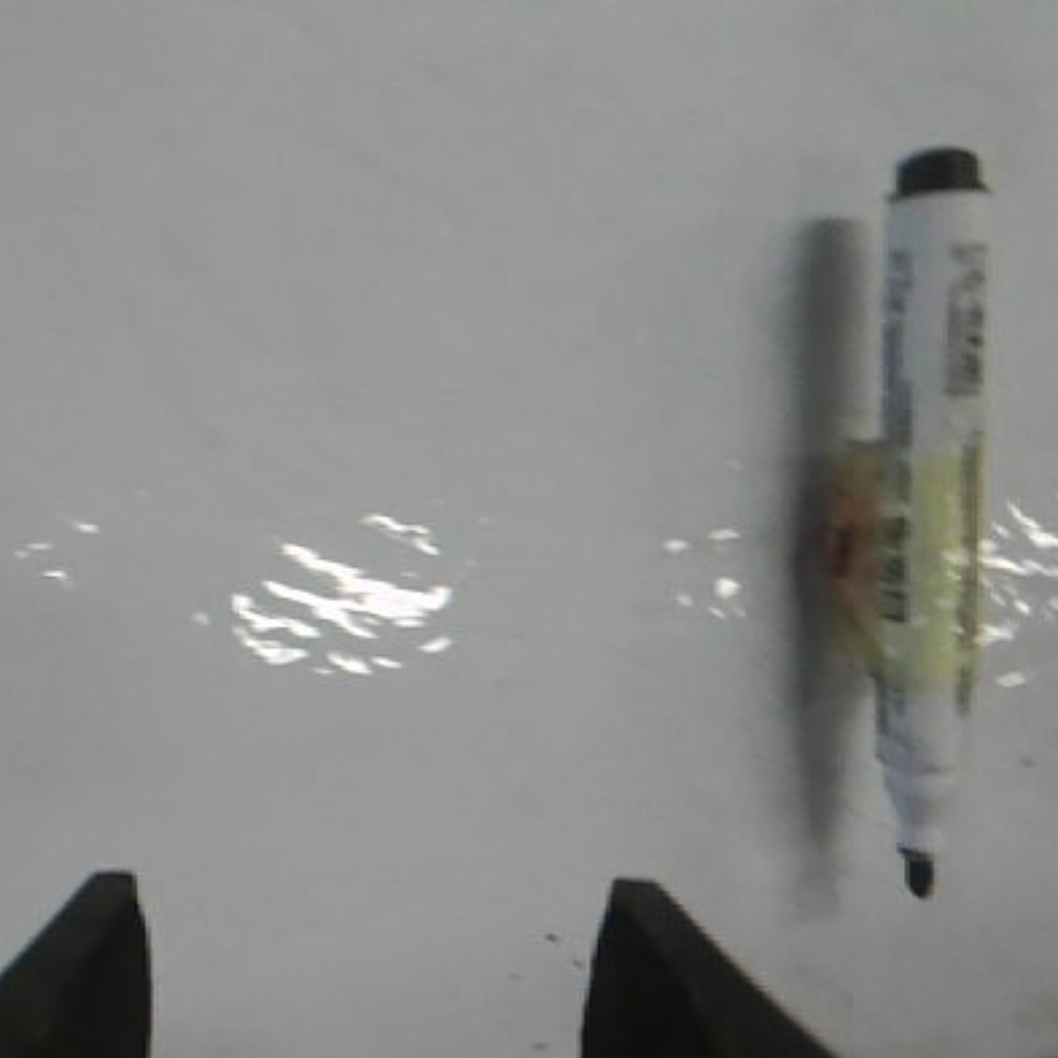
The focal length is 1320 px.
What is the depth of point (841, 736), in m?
0.255
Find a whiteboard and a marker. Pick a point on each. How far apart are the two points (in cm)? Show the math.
Whiteboard: at (203, 445), depth ≈ 20.6 cm
Marker: at (938, 249), depth ≈ 22.1 cm
Difference in the image plane ≈ 12.4 cm
Depth difference = 22.1 - 20.6 = 1.5 cm
Total distance = √(difference in the image plane² + depth difference²) = √(12.4² + 1.5²) = 12.5 cm
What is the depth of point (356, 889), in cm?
22.5
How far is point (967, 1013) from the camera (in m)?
0.274
